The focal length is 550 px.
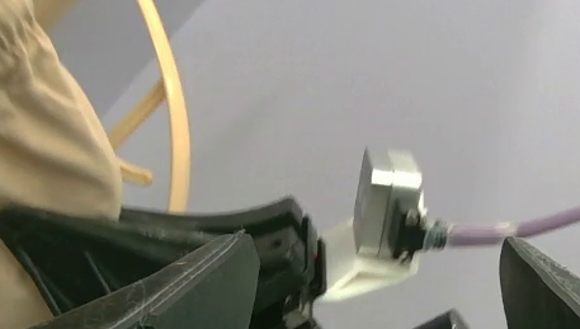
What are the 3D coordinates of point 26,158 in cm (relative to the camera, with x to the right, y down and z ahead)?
(-10.2, -0.2, 24.0)

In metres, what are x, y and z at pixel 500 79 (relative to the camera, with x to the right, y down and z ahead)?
(0.277, -0.113, 0.693)

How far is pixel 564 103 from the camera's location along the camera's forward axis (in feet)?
2.169

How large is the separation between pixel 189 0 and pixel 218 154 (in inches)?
9.07

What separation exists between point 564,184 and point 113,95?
0.698m

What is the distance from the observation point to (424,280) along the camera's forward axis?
719mm

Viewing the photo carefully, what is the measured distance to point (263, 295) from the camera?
224 millimetres

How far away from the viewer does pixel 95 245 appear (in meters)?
0.241

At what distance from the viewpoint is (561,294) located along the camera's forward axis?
0.296ft

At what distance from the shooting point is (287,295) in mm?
226

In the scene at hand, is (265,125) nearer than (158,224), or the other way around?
(158,224)

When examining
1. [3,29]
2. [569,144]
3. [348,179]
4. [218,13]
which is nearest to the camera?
[3,29]

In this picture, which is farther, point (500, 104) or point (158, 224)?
point (500, 104)

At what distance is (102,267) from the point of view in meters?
0.243

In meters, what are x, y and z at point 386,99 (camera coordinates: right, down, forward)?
(0.134, -0.089, 0.751)

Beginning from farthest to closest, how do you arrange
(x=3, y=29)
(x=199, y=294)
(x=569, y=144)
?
(x=569, y=144) > (x=3, y=29) > (x=199, y=294)

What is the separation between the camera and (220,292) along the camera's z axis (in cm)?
12.5

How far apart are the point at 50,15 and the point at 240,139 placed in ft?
1.325

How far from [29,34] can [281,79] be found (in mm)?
598

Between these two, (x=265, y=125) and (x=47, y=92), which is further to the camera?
(x=265, y=125)

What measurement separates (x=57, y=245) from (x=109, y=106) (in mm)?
750

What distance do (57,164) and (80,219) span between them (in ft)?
0.078

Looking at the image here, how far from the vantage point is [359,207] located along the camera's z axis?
9.36 inches
